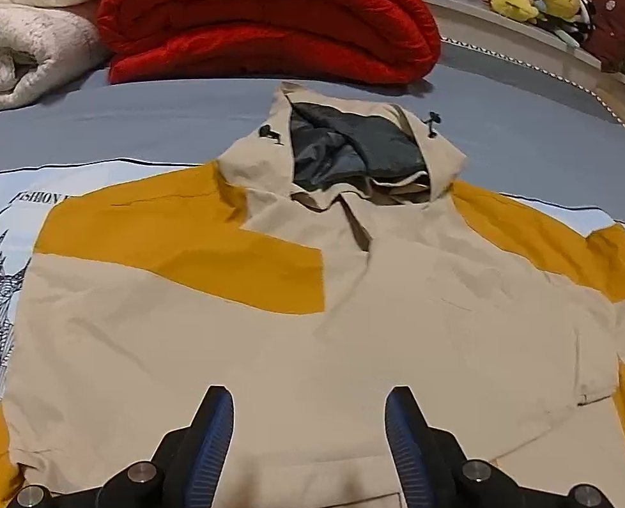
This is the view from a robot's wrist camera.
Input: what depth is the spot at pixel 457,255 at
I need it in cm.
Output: 33.6
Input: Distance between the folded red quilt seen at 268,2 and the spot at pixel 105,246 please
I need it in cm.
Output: 44.6
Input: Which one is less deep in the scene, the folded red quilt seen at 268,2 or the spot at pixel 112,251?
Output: spot at pixel 112,251
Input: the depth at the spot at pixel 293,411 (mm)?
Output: 224
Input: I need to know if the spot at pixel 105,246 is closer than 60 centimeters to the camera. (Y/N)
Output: Y
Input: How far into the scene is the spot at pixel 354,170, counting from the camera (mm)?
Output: 379
